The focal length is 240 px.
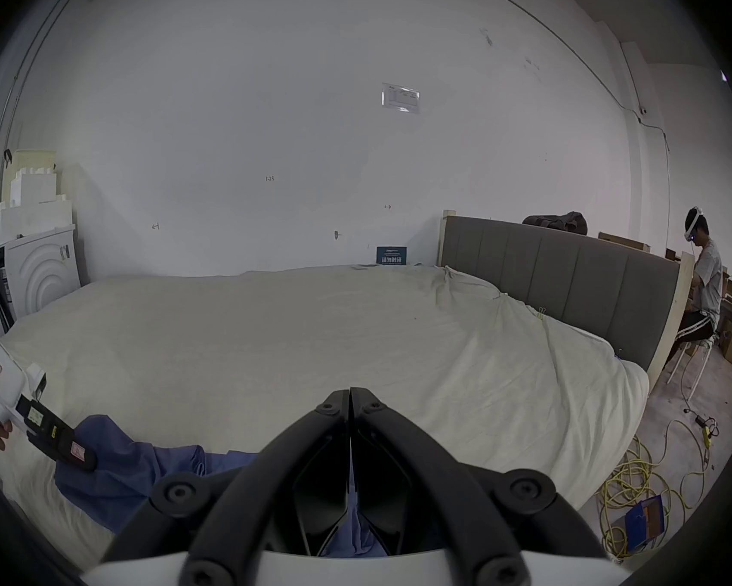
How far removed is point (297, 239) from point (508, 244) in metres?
0.949

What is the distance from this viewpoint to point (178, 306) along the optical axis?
64.8 cm

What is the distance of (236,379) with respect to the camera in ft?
1.288

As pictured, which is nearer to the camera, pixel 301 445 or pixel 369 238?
pixel 301 445

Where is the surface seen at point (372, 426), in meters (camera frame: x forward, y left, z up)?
(0.075, -0.003, -0.045)

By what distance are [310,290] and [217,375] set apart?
50.4cm

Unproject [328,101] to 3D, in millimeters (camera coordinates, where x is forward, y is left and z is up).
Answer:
(967, 177, 956)

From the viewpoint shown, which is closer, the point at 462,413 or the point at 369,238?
the point at 462,413

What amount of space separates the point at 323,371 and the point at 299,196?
0.926 metres

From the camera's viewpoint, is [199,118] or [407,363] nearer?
[407,363]

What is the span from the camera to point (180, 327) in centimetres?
52.9

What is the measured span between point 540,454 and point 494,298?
63.4cm

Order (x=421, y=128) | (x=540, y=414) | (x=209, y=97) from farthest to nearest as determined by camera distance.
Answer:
(x=421, y=128), (x=209, y=97), (x=540, y=414)

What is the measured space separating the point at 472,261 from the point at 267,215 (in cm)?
98.6

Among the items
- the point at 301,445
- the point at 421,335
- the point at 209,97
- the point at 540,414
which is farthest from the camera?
the point at 209,97

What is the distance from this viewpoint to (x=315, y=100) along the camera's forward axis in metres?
0.948

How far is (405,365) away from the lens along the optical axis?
48.3cm

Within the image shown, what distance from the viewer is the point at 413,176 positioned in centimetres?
121.5

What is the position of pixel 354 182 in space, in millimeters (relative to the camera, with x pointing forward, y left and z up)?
(1147, 53, 555)

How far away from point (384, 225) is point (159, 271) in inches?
49.36

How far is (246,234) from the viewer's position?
3.546 ft

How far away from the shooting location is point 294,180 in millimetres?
1066

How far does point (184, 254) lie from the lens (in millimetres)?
1013
